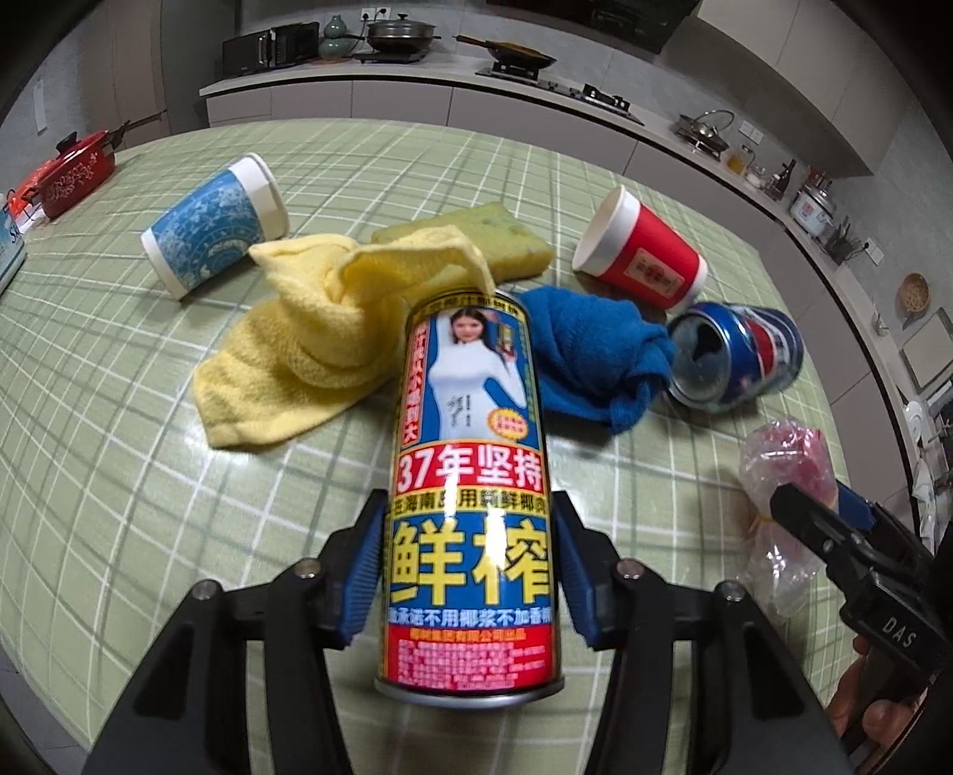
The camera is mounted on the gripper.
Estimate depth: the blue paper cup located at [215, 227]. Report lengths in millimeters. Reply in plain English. In this image, the depth of the blue paper cup located at [215, 227] is roughly 149 mm.
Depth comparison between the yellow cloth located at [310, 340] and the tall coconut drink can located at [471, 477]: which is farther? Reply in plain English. For the yellow cloth located at [310, 340] versus the tall coconut drink can located at [471, 477], the deeper object is the yellow cloth.
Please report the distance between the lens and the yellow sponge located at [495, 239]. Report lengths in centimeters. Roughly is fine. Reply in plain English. From the viewpoint of this photo, the yellow sponge located at [495, 239] is 21 cm away.
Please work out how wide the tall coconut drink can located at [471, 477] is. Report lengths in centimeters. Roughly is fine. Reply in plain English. A grasp on the tall coconut drink can located at [471, 477] requires a jaw opening of about 5 cm.
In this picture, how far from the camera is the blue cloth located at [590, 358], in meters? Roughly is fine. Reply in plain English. The camera is separated from the blue cloth located at [590, 358] by 0.15 m.
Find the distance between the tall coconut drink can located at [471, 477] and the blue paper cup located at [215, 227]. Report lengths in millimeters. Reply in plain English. The blue paper cup located at [215, 227] lies at a distance from the tall coconut drink can located at [471, 477] of about 191 mm.
